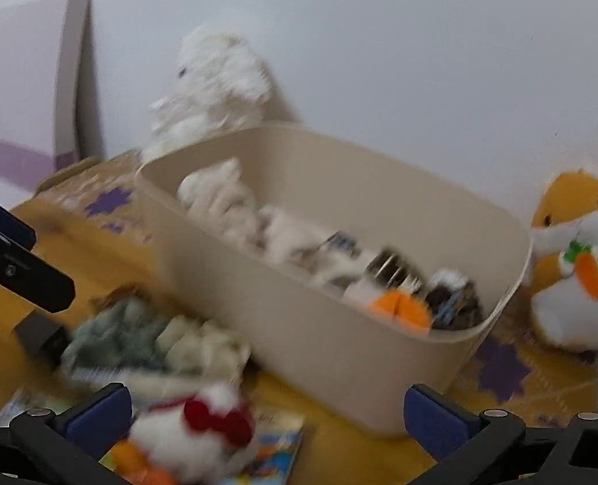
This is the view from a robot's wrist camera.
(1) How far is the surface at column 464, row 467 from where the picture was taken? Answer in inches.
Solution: 2.6
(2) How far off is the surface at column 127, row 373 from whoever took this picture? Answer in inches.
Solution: 9.1
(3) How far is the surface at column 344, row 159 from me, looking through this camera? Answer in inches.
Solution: 16.2
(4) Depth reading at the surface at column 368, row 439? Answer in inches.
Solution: 10.5
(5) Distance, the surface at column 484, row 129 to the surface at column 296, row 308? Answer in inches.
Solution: 11.4
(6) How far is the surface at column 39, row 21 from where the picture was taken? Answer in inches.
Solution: 22.7
